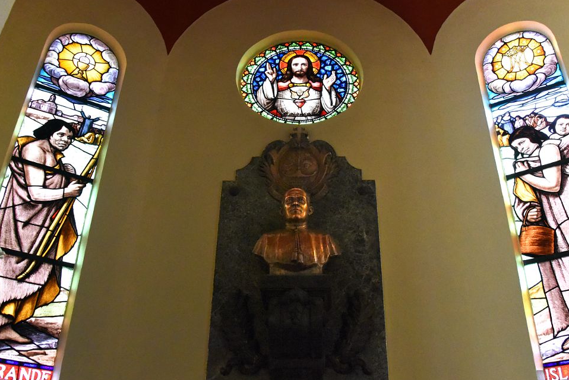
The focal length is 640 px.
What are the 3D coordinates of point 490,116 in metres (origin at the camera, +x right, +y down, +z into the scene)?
(2.08, -0.75, 6.35)

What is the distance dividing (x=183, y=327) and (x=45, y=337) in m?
1.08

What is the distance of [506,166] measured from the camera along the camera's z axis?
596cm

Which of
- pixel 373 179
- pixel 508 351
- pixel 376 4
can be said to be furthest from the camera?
pixel 376 4

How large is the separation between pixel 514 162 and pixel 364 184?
1.44 m

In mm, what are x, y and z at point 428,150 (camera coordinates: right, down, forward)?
(1387, -380, 6092)

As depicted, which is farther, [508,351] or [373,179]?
[373,179]

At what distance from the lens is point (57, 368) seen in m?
5.04

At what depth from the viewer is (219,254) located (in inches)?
224

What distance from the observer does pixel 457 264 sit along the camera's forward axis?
17.8 feet

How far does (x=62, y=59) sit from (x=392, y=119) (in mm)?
3394

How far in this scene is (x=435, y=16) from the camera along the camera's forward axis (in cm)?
707

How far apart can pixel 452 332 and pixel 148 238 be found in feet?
9.10

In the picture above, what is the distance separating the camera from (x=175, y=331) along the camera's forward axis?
5.39 metres

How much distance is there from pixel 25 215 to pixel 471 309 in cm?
381

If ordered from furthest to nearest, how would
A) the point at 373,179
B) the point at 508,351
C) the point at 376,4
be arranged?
the point at 376,4
the point at 373,179
the point at 508,351

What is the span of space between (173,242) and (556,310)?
332cm

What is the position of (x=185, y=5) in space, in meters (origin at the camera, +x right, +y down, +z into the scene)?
(-1.13, -2.11, 7.34)

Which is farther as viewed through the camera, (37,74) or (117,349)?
(37,74)

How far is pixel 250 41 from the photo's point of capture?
7208 millimetres

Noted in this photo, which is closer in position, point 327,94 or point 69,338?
point 69,338

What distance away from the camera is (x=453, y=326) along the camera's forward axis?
516 centimetres

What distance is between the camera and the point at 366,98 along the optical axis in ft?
21.6
